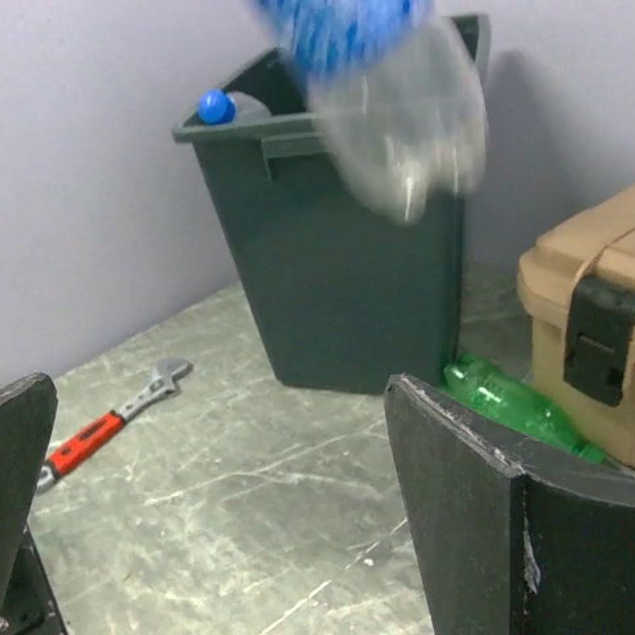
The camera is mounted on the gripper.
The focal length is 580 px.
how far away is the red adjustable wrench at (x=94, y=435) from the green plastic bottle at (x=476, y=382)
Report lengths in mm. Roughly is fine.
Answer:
447
